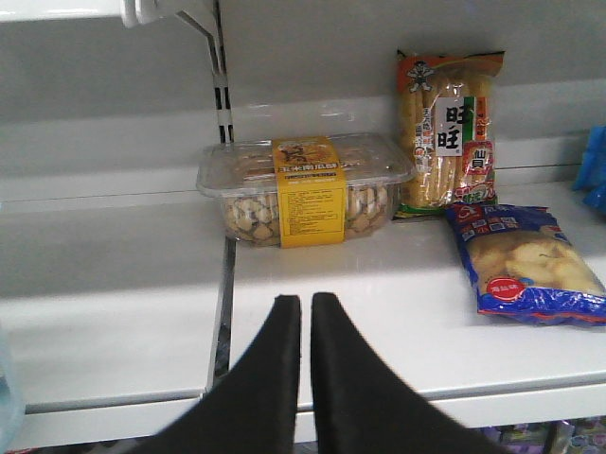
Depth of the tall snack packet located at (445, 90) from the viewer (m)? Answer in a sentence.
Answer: Measured from the camera, the tall snack packet located at (445, 90) is 0.566 m away.
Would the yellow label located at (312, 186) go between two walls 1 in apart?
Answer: no
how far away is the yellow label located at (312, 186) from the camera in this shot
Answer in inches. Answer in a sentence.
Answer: Relative to the camera, the yellow label located at (312, 186) sits at a depth of 19.2 in.
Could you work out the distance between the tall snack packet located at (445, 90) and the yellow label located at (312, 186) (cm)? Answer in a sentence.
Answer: The actual distance between the tall snack packet located at (445, 90) and the yellow label located at (312, 186) is close to 21.5 cm.
